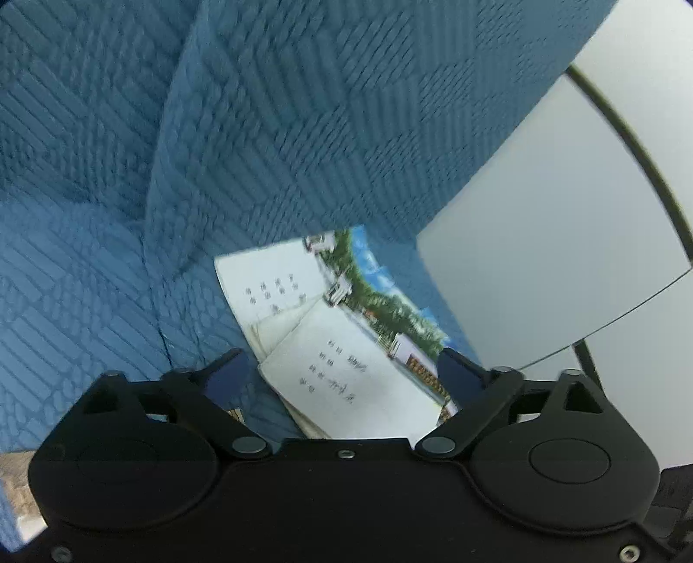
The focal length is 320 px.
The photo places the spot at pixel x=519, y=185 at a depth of 417 mm.
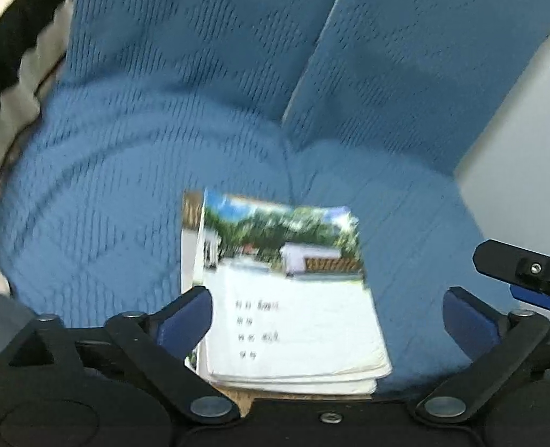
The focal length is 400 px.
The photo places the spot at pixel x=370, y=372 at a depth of 365 mm.
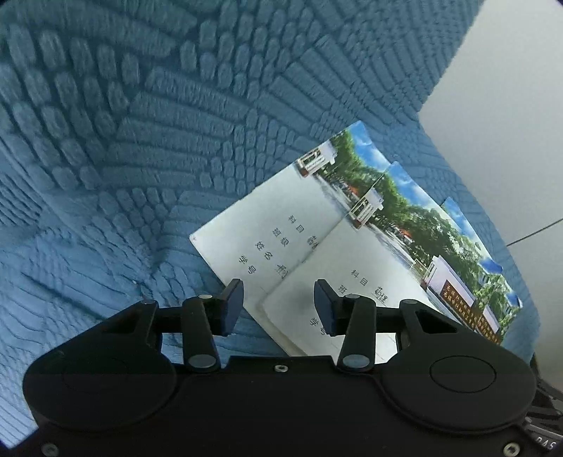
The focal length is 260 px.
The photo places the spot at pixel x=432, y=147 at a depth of 278 mm.
